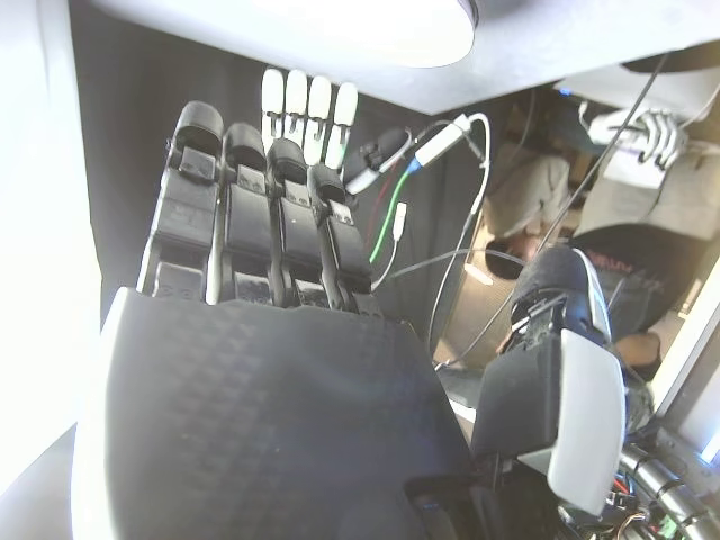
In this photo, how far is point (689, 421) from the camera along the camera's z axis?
0.408m

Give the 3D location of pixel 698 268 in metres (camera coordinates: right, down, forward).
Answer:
(1.063, -0.093, 1.186)

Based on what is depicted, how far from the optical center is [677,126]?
79.0cm

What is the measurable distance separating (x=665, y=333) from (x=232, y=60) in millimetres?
1521

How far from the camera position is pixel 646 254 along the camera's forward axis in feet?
4.110

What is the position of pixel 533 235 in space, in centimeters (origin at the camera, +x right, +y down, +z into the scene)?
(66.7, -25.2, 153.5)

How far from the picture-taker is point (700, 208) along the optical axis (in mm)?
1133

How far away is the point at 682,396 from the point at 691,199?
3.455 ft

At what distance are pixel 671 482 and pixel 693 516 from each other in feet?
0.091

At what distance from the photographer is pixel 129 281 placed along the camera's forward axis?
28.35 inches

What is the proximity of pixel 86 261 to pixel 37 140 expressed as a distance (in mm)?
192

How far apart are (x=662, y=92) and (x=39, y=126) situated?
1111 mm

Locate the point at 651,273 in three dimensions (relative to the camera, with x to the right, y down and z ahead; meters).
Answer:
(0.956, -0.078, 1.254)

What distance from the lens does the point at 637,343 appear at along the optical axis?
1.241 m

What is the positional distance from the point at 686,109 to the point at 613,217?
1.860 ft

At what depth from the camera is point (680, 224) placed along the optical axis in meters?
1.179

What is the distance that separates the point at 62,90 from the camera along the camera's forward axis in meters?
0.546

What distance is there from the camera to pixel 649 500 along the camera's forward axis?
314 millimetres
